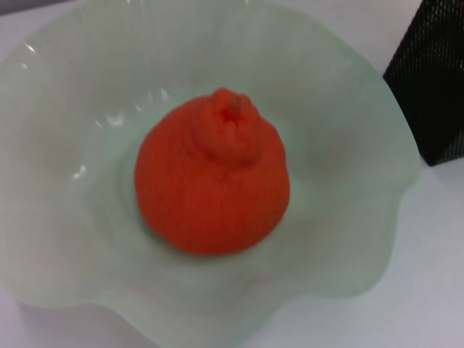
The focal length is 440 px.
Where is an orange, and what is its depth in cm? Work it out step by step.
Location: (213, 181)
Edges: (153, 231), (272, 126)
Span in pixels = √((272 − 153)² + (231 − 126)²) = 159 px
Real span ≈ 8.4 cm
Distance = focal length × real span / span in pixels = 440 × 8.4 / 159 = 23.2 cm
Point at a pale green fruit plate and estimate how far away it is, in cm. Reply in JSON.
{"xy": [347, 239], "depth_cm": 23.0}
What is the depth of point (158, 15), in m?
0.276
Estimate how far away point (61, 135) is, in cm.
25.5
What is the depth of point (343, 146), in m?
0.263
